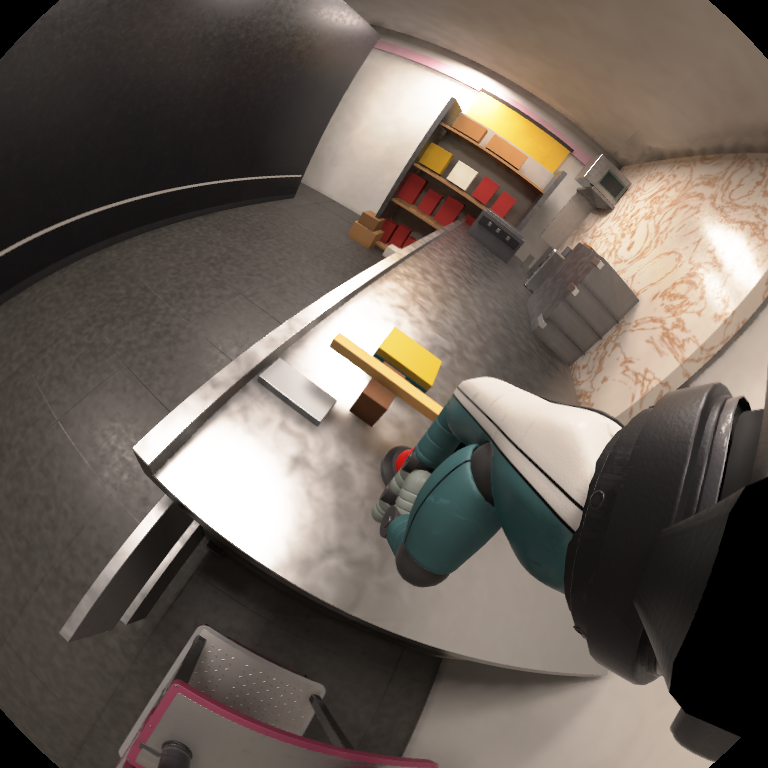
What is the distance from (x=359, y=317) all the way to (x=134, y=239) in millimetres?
2418

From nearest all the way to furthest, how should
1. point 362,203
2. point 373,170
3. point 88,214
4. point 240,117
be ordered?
point 88,214
point 240,117
point 373,170
point 362,203

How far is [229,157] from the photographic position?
2.053m

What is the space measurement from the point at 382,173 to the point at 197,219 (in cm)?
276.7

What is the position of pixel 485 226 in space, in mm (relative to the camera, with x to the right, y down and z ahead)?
(967, -1500, 2509)

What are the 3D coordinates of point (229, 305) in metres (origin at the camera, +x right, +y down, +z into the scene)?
(-1.064, -0.540, 1.854)

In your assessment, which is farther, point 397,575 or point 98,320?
point 98,320

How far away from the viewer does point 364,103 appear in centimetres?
310.5

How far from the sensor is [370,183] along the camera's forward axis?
3883mm

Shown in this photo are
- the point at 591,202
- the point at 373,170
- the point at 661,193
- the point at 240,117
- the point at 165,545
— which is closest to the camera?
the point at 165,545

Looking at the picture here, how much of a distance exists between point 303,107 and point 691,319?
12.431ft

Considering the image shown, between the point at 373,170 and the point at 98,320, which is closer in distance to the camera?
the point at 98,320

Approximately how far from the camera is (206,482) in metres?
0.396

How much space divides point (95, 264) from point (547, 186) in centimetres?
438.6

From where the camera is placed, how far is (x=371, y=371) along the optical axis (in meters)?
0.607

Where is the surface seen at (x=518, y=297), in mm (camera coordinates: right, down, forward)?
(986, -634, 2011)

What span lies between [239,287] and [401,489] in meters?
2.290

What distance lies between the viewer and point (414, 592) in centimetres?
44.1

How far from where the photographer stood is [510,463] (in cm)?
6.9

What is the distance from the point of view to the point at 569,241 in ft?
9.686

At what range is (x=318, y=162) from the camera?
3.886 m

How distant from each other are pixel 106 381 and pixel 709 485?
184.0cm

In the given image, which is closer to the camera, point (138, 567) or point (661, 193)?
point (138, 567)
